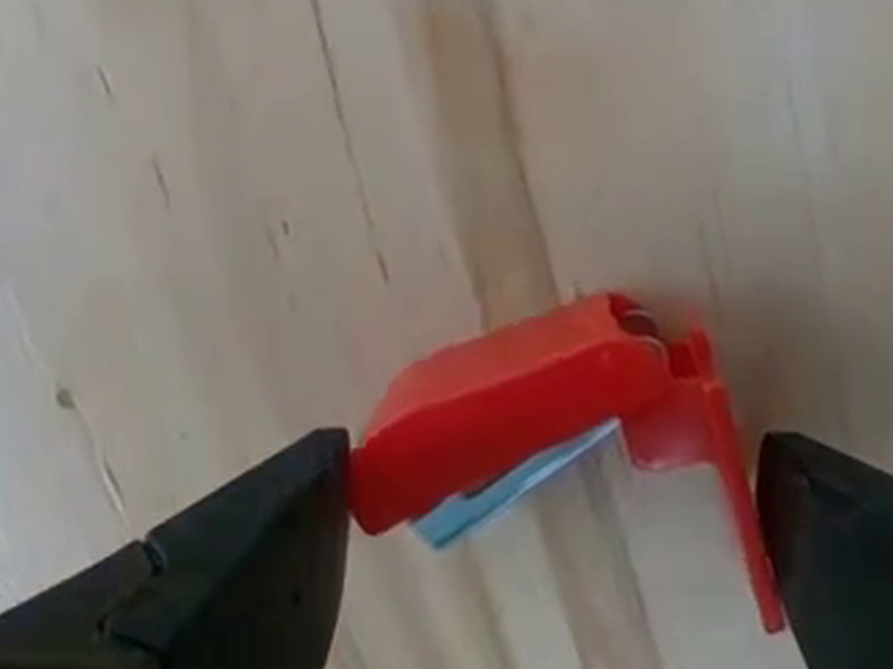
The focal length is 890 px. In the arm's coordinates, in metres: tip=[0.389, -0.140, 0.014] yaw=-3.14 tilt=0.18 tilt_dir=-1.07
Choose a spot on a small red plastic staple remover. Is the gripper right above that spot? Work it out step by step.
Small red plastic staple remover: pixel (558, 424)
Where the gripper would land: (563, 472)
Gap right in the picture ≈ -0.001 m
Gap up in the picture ≈ 0.012 m
Picture right, in the arm's axes = (cos(yaw), sin(yaw)) = (cos(-3.14), sin(-3.14)) = (-1.000, -0.002)
Picture up, in the arm's axes = (-sin(yaw), cos(yaw)) = (0.002, -1.000)
Move = gap right × picture right + gap up × picture up = -0.001 × (-1.000, -0.002) + 0.012 × (0.002, -1.000) = (0.001, -0.012) m
New position = tip + move = (0.389, -0.140) + (0.001, -0.012) = (0.390, -0.152) m
Length of the move = √(0.001² + (-0.012)²) = 0.012 m
Lined up (within 0.02 m)? 0.012 < 0.02, so yes
